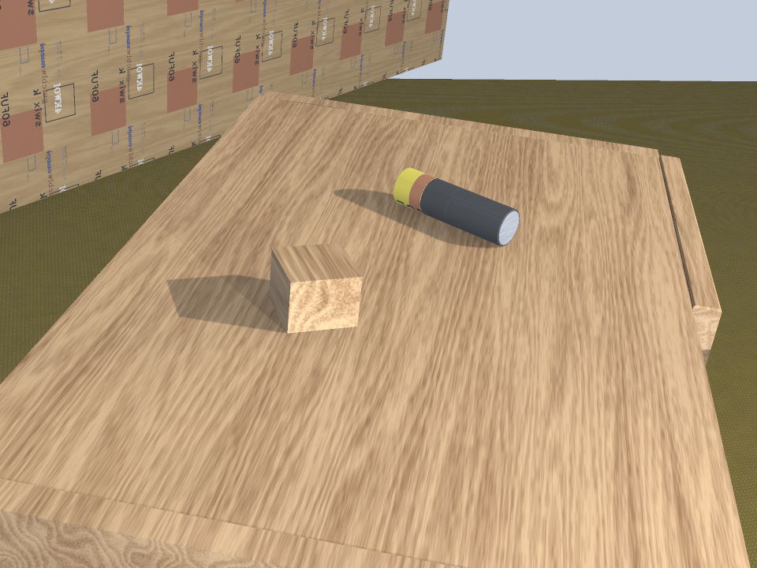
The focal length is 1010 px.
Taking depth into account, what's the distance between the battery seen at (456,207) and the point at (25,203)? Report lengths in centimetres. roughly 326.4 cm
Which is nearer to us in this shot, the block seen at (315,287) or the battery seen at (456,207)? the block
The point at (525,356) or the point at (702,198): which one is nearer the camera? the point at (525,356)
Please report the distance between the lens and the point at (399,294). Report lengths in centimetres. roughly 48.1 cm
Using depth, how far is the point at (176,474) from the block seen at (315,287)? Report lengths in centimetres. roughly 11.2 cm
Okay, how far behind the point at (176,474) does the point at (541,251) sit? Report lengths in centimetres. roughly 18.5 cm
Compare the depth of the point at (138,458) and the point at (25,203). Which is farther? the point at (25,203)
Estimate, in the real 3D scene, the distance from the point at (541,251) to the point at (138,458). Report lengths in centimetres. roughly 26.0 cm
